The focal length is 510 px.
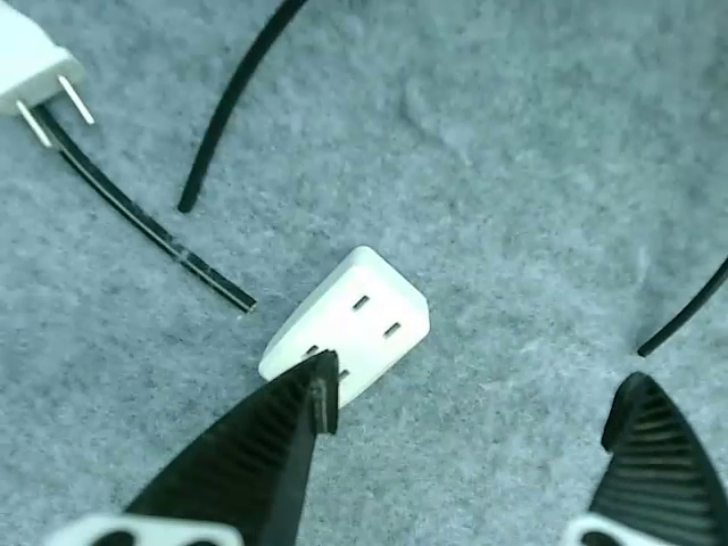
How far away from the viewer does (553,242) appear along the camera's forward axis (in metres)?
0.157

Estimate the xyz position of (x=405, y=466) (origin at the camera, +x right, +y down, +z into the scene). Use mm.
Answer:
(11, 70, 187)

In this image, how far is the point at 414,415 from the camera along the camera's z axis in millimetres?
179

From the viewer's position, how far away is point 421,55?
5.46 inches

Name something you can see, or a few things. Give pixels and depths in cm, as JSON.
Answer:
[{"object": "white slotted socket block", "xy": [353, 319], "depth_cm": 14.5}]

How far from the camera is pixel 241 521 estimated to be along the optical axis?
7.8 cm

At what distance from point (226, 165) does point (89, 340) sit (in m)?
0.077

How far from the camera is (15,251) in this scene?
0.160m

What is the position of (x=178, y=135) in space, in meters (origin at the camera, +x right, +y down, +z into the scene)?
(-0.057, -0.039, 0.147)

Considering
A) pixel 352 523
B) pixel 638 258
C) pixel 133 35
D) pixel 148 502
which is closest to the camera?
pixel 148 502

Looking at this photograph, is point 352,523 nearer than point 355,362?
No

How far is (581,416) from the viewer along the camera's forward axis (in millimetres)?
179

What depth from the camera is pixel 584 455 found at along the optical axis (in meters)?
0.185

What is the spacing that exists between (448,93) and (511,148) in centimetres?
2.4

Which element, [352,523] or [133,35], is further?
[352,523]

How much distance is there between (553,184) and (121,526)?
133 mm

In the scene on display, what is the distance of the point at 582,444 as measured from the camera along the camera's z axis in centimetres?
18.3
